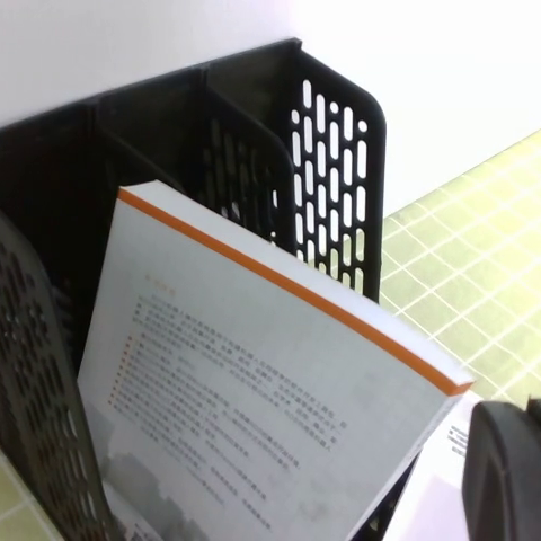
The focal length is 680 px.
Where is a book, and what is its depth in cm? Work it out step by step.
Position in the image: (259, 400)
Endpoints: (90, 328), (383, 495)
Span in pixels = √((383 - 90)² + (495 - 328)²) = 337 px
Actual span ≈ 19.7 cm
Distance from the camera = focal length × actual span / span in pixels = 680 × 19.7 / 337 = 39.8 cm
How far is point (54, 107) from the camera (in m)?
0.386
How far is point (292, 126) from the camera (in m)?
0.497
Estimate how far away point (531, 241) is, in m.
0.819
